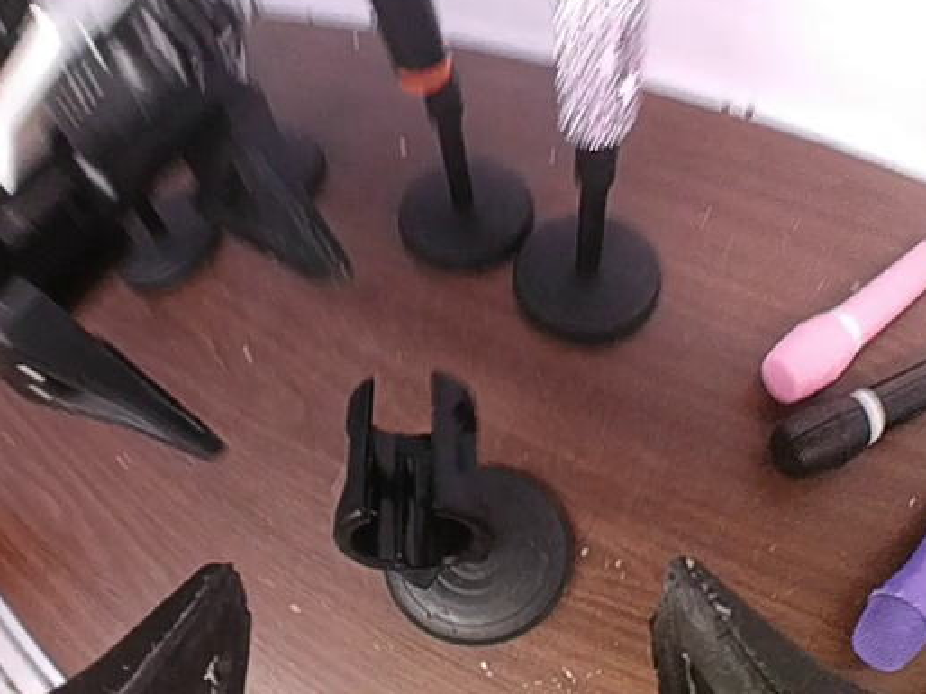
Please state the horizontal and vertical adjustment that aligns the gripper's axis with the purple tube. [centimeters]
25.5 cm right, 18.2 cm down
To get my fingers lined up with the black stand near column 588, row 276, which way and how far do I move sideways (centimeters)?
10.3 cm right
